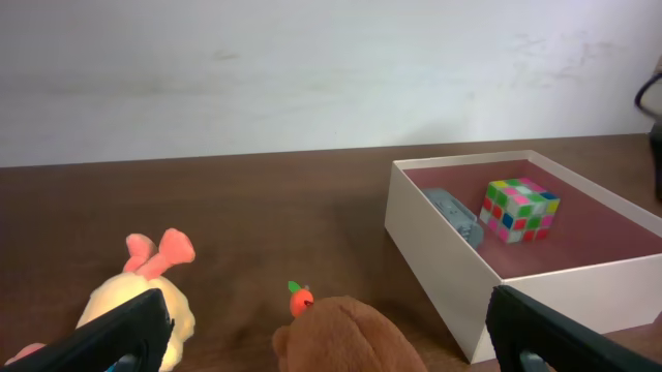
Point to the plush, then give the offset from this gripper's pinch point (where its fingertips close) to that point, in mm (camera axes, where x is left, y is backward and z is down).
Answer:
(347, 331), offset (-9, -95, 48)

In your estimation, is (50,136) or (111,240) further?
(50,136)

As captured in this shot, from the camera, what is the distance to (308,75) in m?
0.573

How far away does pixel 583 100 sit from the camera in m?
0.705

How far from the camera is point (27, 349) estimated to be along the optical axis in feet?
0.870

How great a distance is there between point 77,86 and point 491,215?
0.632m

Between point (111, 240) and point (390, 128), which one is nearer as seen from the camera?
point (111, 240)

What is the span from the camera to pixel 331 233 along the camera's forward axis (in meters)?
0.416

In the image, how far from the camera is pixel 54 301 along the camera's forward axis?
0.313 m

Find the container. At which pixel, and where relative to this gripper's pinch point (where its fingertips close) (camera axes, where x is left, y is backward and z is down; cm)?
(434, 238), offset (-9.4, -20.8, 1.3)

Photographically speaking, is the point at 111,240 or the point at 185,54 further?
the point at 185,54

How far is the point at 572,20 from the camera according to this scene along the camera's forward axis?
2.021 ft

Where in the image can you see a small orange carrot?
(300, 300)

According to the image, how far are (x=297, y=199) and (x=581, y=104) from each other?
653mm

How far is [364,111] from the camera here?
0.622 meters

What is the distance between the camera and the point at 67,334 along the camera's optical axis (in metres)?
0.284

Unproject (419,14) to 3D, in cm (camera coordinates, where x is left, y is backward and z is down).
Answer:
(-14.6, -56.0, -28.8)

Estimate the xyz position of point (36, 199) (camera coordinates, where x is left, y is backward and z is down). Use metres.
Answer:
(0.412, -0.463, 0.018)

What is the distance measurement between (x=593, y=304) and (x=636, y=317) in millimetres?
71

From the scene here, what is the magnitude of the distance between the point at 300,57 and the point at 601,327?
0.515 meters
